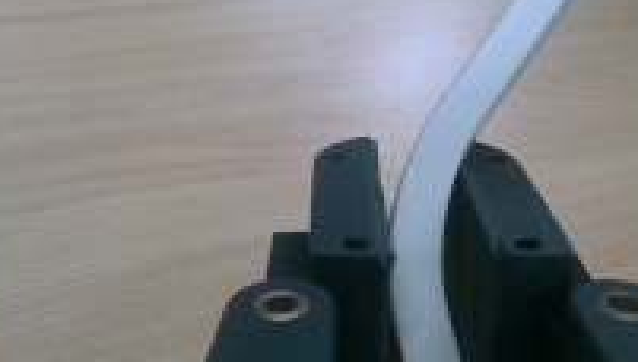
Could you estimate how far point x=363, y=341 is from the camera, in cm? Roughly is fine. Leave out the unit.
8

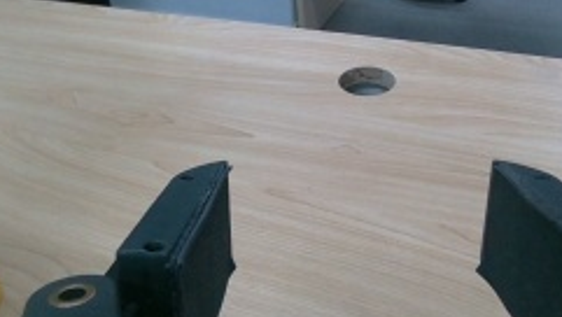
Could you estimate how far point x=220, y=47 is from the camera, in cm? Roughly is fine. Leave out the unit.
51

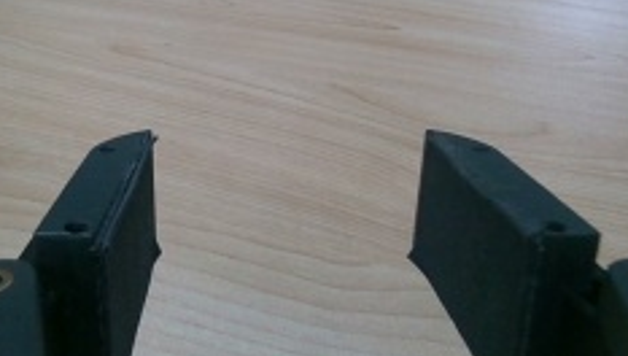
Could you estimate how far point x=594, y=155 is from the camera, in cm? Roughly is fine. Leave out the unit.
27

